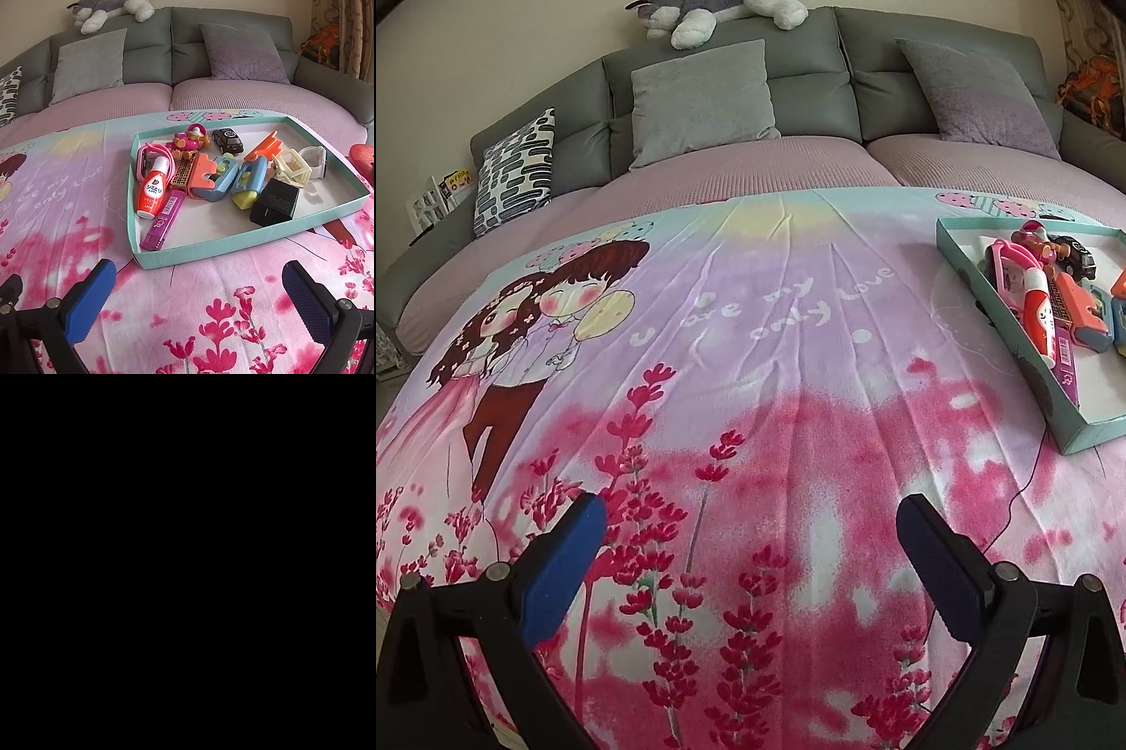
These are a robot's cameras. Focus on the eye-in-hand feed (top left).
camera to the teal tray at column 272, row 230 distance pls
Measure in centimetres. About 16.5 centimetres
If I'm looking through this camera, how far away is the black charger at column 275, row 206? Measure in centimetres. About 17.8 centimetres
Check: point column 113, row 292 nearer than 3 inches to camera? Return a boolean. False
